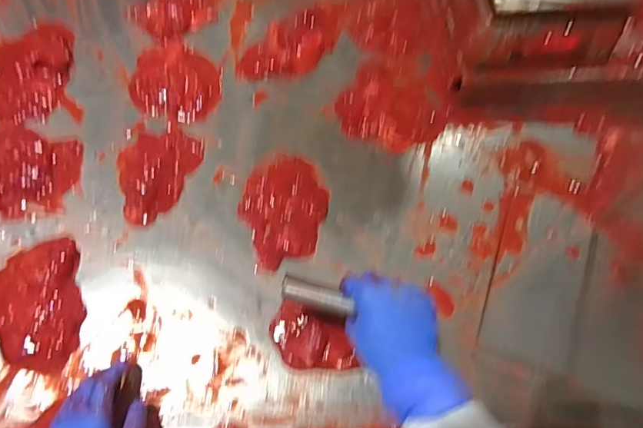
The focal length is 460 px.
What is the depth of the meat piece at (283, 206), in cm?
65.6
